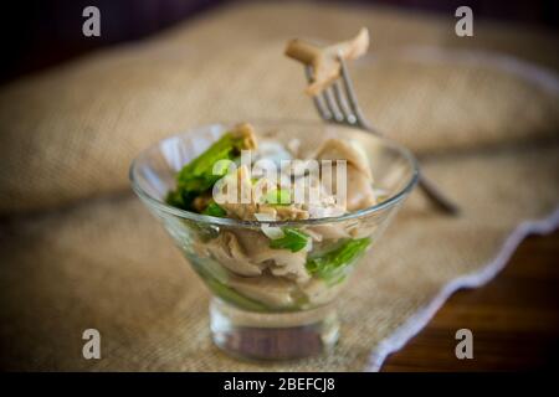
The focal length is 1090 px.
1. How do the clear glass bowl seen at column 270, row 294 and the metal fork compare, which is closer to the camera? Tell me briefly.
The clear glass bowl, it seems.
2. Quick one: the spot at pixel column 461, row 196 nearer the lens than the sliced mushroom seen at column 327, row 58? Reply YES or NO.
NO
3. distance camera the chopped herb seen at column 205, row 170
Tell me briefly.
That's 0.474m.
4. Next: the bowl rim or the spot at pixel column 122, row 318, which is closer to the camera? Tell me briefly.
Should be the bowl rim.
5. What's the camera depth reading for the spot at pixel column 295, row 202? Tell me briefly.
That's 0.446m.
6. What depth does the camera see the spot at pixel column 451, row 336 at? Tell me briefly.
Somewhere near 0.489m.
